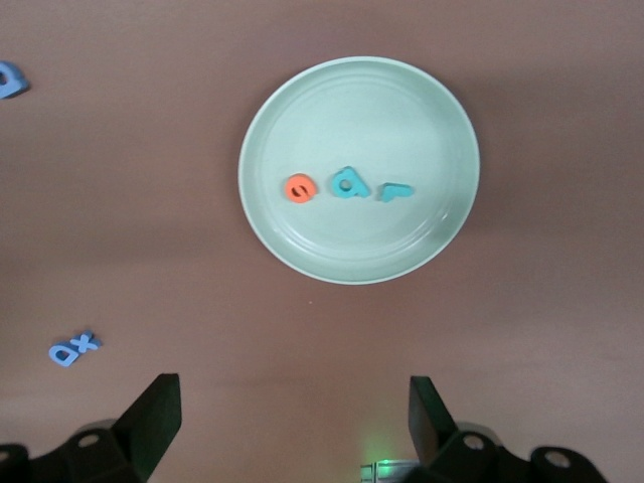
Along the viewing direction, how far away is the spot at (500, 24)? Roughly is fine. Approximately 0.29 m
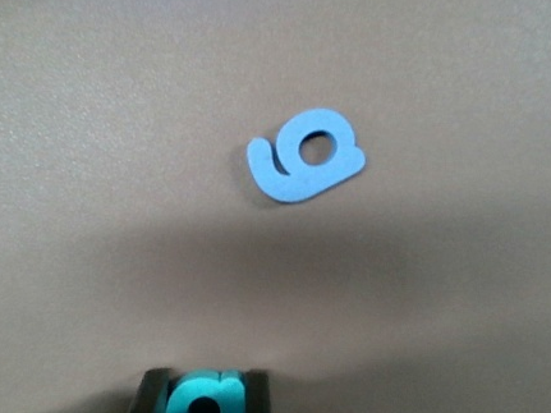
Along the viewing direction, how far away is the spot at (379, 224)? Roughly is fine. Approximately 0.16 m
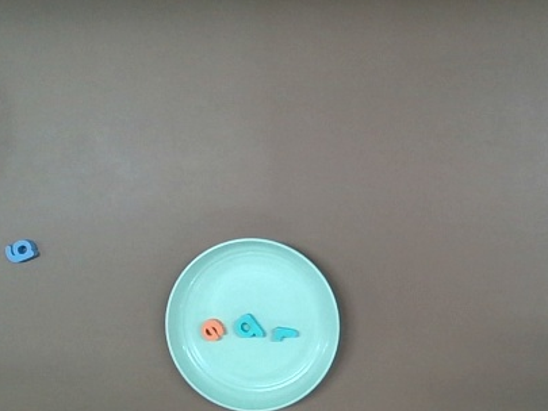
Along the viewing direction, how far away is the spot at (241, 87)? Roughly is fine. Approximately 0.62 m
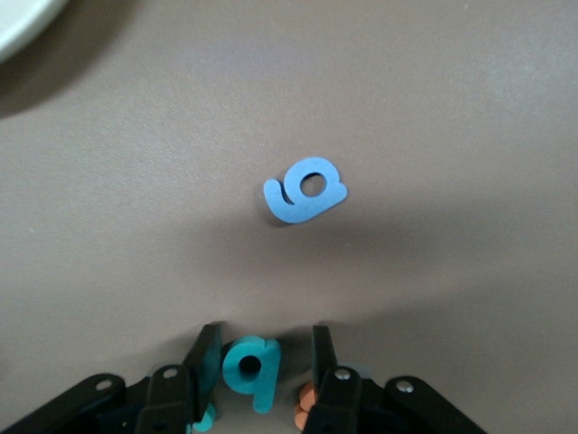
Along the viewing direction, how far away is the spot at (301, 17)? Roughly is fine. Approximately 0.15 m
